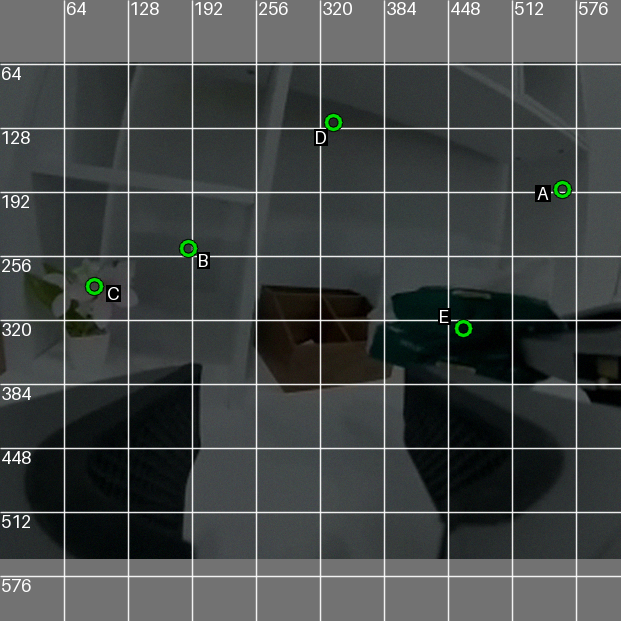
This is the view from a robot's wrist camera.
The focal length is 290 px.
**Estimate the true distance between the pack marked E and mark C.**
35.4 centimetres

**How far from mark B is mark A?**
87.2 centimetres

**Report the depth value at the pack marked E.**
23.4 centimetres

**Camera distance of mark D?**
52.2 centimetres

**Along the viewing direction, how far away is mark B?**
55.5 centimetres

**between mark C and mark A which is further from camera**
mark A

